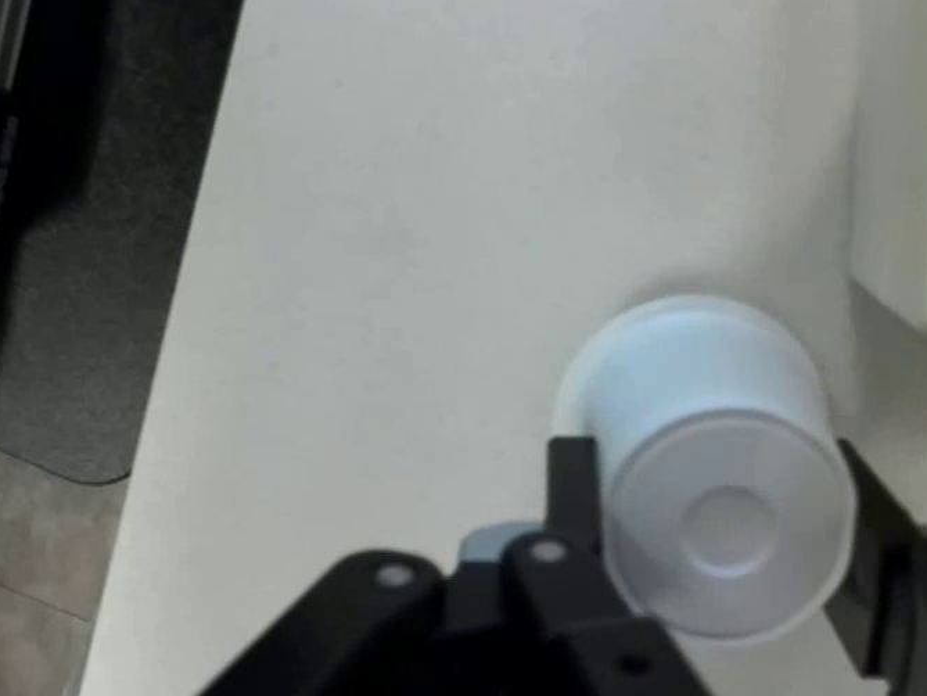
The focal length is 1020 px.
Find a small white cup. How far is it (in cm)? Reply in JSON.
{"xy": [696, 397], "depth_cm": 14.5}
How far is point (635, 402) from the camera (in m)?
0.153
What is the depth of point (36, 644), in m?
1.330
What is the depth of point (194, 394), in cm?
20.4
